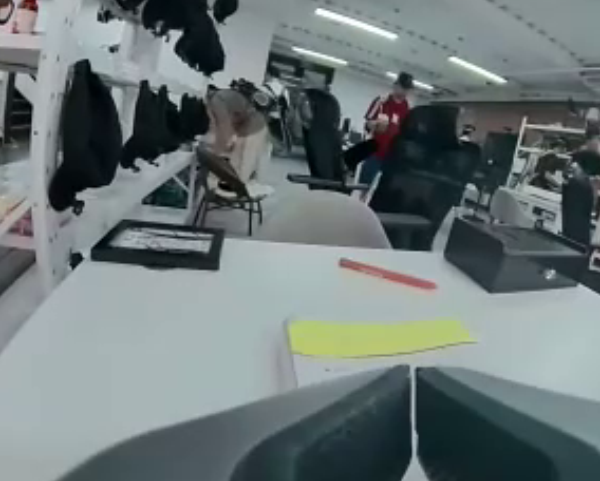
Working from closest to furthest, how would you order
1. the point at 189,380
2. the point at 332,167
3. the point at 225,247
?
1. the point at 189,380
2. the point at 225,247
3. the point at 332,167

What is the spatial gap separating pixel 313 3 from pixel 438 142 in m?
4.217

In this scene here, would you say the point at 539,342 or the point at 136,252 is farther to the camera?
the point at 136,252

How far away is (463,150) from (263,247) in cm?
89.8

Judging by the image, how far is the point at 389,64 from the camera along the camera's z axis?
4440mm

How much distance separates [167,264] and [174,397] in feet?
0.642

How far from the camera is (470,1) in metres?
2.596

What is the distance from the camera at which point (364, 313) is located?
0.338m

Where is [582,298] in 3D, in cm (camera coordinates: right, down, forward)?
(46.3, 11.4, 39.8)

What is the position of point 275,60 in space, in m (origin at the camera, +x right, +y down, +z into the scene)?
(-0.508, -2.779, 4.684)

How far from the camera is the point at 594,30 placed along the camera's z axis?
2041 mm

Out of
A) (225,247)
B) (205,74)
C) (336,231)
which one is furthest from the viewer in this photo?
(205,74)

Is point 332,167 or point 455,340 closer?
point 455,340

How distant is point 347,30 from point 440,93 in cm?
181.3

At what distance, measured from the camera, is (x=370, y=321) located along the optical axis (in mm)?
325

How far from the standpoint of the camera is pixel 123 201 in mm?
956

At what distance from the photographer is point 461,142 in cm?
102.9

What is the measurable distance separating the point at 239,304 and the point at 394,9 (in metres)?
4.684

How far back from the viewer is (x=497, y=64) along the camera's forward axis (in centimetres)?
380.9

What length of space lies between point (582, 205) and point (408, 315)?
5.297 ft

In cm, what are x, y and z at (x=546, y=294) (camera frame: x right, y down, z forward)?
(38.9, 9.9, 41.3)

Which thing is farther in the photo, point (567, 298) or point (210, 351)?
point (567, 298)

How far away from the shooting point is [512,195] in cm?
219.0
